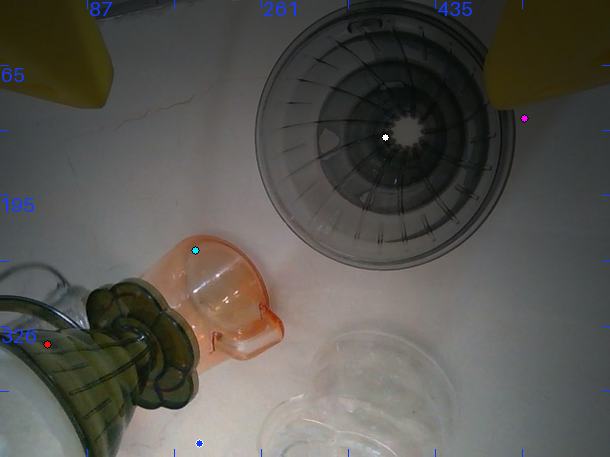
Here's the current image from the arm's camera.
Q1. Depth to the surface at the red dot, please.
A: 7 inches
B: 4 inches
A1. A

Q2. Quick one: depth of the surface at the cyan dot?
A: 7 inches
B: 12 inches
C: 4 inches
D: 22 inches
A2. B

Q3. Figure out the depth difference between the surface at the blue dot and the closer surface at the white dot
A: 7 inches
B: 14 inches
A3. A

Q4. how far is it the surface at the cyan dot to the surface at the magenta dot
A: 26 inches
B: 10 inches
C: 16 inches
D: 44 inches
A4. B

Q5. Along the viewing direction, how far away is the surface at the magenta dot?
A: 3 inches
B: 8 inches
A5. B

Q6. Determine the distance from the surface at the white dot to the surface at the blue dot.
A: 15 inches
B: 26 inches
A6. A

